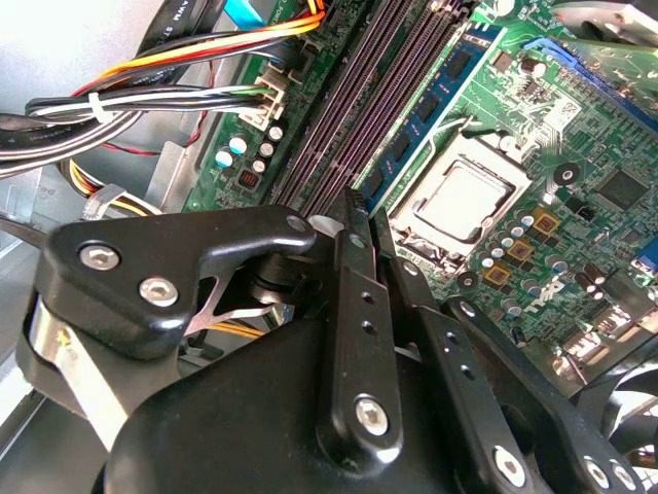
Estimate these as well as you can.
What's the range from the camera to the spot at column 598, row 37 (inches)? Approx. 5.4 inches.
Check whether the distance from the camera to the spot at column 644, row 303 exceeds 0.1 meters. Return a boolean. True
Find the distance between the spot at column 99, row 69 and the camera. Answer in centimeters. Approx. 19.1 centimeters.
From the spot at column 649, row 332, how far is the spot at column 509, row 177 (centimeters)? Approx. 12.7 centimeters.
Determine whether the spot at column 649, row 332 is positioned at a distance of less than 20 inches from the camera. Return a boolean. True
